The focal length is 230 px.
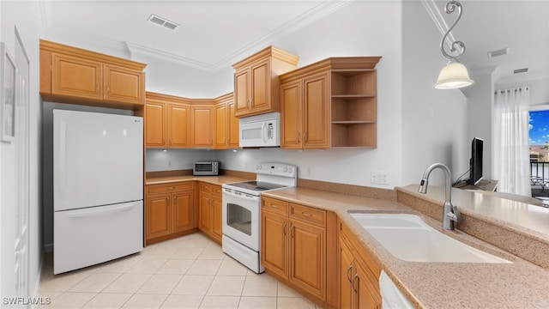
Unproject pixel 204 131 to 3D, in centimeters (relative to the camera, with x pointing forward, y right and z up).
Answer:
(413, -123, 40)

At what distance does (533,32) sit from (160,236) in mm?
5965

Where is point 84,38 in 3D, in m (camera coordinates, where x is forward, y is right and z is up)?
(3.35, -2.72, 1.66)

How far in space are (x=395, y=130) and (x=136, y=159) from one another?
3050 millimetres

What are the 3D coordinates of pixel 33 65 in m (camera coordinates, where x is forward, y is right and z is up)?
(2.20, -2.27, 0.83)

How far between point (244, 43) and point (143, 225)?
3.04 m

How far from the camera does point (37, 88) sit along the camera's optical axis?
8.01ft

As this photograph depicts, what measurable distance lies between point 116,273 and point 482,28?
215 inches

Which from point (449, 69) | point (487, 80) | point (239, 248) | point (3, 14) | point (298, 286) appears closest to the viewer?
point (3, 14)

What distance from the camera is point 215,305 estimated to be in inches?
83.2

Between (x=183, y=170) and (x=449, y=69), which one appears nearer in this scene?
(x=449, y=69)

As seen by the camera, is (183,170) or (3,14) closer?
(3,14)

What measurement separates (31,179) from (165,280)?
158cm

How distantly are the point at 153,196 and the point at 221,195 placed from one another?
3.30ft

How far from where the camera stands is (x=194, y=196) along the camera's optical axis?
383 centimetres

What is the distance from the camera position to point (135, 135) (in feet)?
9.94

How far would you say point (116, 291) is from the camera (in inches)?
91.1

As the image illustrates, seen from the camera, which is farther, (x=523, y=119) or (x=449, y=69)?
(x=523, y=119)

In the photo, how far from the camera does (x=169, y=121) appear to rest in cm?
383

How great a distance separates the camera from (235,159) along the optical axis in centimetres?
421

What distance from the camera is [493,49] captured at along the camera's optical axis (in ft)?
12.1

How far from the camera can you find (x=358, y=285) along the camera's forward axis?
1.41 meters

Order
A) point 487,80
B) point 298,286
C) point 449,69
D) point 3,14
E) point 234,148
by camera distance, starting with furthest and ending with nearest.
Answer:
point 487,80 > point 234,148 > point 298,286 > point 449,69 > point 3,14
